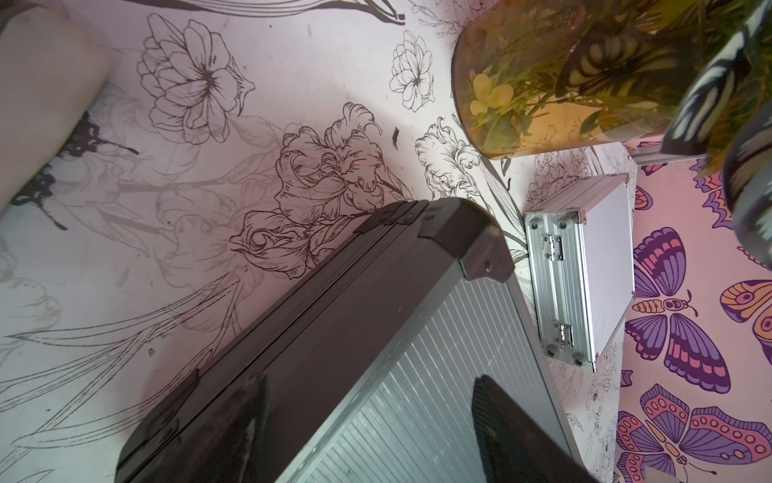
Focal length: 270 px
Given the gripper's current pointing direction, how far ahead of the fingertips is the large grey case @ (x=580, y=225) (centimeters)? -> ~23 cm
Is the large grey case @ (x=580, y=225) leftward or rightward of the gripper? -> Right
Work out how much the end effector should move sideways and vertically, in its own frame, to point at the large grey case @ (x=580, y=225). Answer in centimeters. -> 25 cm right, then 5 cm down
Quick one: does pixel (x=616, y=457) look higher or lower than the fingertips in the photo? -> Lower
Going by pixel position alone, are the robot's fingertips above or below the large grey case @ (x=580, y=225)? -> Below
